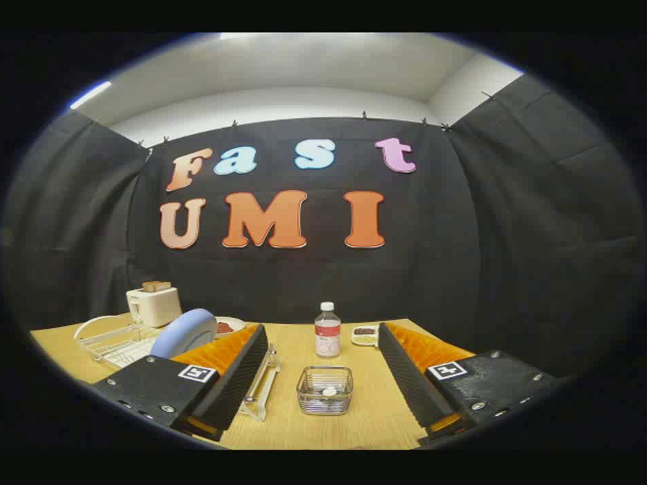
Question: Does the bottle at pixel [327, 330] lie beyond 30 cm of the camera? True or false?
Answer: true

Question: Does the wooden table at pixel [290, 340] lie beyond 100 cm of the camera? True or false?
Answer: false

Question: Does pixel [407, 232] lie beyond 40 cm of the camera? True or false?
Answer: true

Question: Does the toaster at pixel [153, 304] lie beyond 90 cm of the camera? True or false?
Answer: false

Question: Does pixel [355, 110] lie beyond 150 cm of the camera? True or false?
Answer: false

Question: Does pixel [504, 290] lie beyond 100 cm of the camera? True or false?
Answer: false

